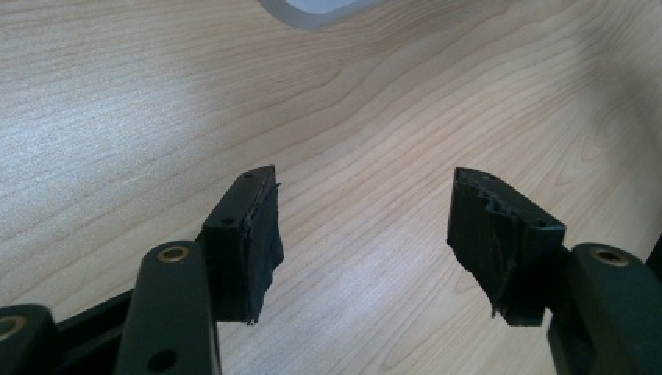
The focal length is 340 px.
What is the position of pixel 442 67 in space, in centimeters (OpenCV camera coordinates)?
(6.4, -6.9, 19.3)

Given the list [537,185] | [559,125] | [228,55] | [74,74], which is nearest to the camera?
[74,74]

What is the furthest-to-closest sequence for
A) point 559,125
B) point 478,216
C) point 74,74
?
point 559,125 > point 74,74 > point 478,216

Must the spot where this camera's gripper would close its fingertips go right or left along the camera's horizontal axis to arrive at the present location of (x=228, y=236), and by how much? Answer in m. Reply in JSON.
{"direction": "left", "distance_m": 0.031}

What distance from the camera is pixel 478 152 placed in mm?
202

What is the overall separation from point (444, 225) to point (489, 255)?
10.3 cm

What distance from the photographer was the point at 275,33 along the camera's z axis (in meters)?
0.143

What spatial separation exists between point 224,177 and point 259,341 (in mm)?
64

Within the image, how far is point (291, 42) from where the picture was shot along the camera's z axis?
5.75 inches

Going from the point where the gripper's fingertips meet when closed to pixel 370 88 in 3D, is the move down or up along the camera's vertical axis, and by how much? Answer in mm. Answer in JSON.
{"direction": "up", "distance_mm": 51}

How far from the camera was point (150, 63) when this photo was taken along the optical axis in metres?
0.118

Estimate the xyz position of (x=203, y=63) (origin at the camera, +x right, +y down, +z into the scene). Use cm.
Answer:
(-4.8, -4.7, 12.7)

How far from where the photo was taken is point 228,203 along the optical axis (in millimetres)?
78

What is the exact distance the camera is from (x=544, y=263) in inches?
2.79

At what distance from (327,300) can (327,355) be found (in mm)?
22

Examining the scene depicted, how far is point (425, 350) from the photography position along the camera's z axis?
0.552 feet

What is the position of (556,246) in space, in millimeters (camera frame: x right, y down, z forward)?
(47, 12, 70)

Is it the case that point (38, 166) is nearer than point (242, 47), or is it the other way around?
point (38, 166)

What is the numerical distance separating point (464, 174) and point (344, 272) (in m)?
0.075

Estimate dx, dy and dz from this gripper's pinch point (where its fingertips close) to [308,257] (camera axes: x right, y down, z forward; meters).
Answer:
(-0.019, 0.027, 0.030)

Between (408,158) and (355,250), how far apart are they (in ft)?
0.183

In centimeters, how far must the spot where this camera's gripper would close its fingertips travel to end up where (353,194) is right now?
4.4

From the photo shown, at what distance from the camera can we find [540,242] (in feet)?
0.229

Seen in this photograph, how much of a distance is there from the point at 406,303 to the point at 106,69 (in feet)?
0.512

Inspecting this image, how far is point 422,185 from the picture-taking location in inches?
6.97

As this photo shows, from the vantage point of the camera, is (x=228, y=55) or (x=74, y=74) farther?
(x=228, y=55)

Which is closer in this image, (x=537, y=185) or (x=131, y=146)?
(x=131, y=146)
